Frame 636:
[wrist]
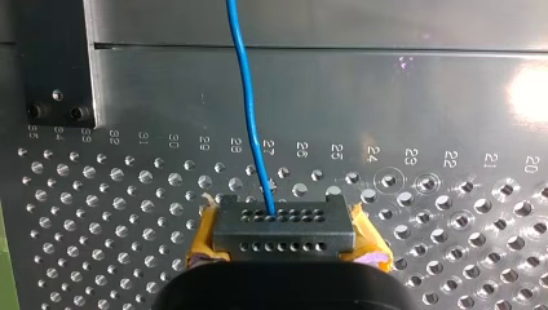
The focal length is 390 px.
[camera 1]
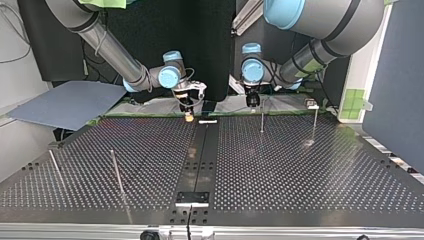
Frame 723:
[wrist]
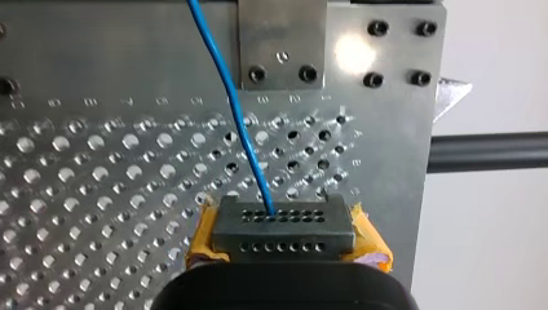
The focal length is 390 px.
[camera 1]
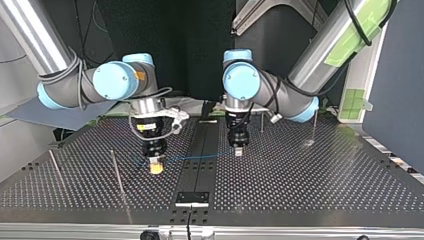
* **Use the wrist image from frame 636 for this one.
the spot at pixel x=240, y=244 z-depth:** 11.6 centimeters
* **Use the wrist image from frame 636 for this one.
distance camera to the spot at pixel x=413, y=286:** 23.1 centimeters
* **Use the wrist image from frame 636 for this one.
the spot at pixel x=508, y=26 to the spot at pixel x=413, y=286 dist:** 14.8 centimeters
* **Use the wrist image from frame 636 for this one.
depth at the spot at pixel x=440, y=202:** 21.7 centimeters
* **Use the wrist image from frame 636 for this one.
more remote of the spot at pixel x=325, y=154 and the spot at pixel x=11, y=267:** the spot at pixel x=11, y=267
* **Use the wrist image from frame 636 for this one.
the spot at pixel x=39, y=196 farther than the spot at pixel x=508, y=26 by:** 8.3 centimeters
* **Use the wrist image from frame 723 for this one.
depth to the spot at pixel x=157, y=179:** 24.5 centimeters
